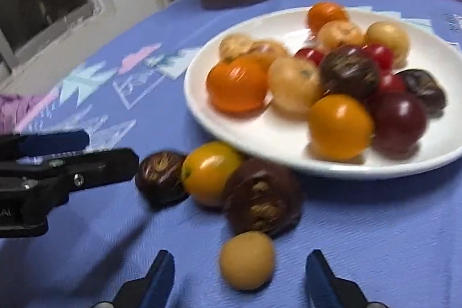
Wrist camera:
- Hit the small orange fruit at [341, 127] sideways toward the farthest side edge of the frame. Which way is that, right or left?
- Left.
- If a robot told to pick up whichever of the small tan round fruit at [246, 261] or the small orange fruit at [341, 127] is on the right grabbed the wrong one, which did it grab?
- The small tan round fruit.
